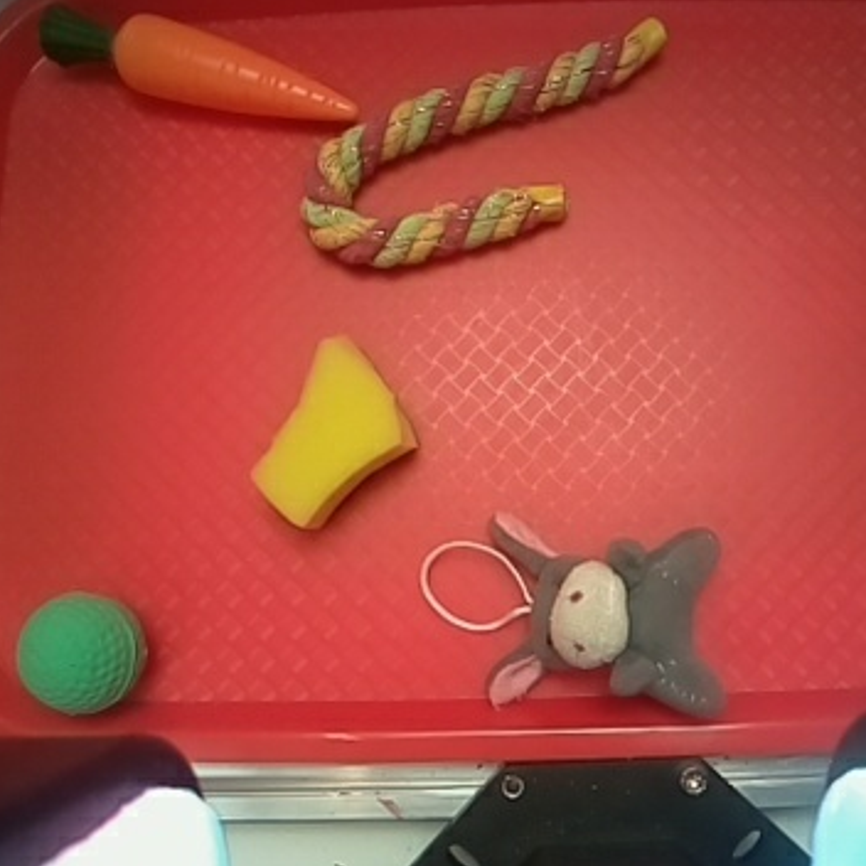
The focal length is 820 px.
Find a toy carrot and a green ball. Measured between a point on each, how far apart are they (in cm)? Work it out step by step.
Toy carrot: at (210, 65), depth ≈ 34.6 cm
Green ball: at (79, 650), depth ≈ 29.5 cm
Difference in the image plane ≈ 24.8 cm
Depth difference = 34.6 − 29.5 = 5.1 cm
Distance = √(difference in the image plane² + depth difference²) = √(24.8² + 5.1²) = 25.3 cm
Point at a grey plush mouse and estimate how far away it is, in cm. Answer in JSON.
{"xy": [611, 613], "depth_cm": 28.7}
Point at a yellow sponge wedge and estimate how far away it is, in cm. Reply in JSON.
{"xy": [330, 434], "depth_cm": 31.4}
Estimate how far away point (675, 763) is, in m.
0.303
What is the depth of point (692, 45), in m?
0.367
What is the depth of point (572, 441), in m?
0.347
